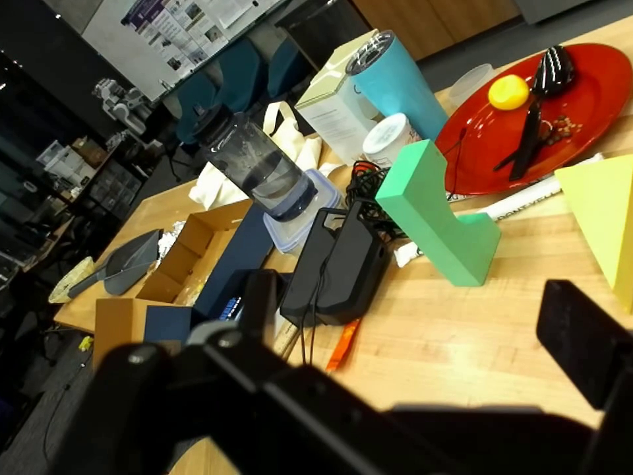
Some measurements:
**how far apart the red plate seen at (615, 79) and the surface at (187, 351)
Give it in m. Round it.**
about 0.61 meters

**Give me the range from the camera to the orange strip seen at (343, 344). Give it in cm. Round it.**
about 62 centimeters

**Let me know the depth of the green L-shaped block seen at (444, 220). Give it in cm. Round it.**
about 49 centimeters

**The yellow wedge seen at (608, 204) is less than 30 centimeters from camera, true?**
no

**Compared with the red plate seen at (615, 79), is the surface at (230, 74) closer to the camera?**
no

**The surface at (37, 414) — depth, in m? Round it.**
about 4.44 meters

